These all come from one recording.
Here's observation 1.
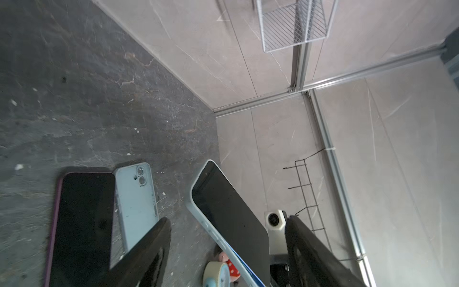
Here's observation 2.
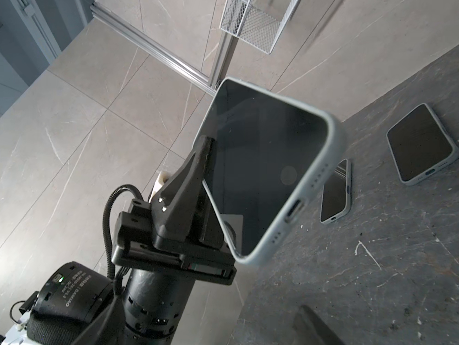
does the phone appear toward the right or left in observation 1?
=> Left
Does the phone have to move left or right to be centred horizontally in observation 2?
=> Left
